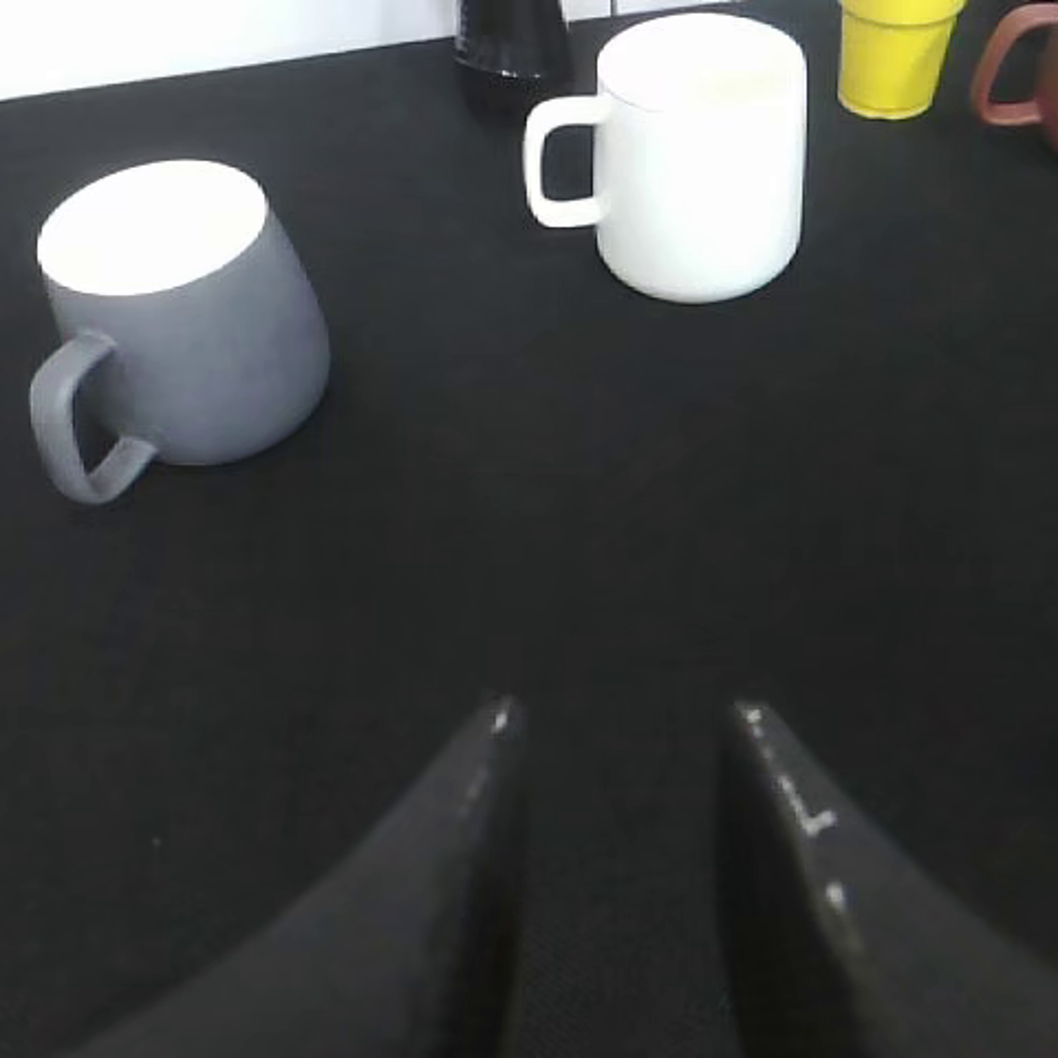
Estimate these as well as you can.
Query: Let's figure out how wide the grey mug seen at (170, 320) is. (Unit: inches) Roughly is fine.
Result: 4 in.
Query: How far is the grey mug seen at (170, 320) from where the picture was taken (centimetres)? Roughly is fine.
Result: 35 cm.
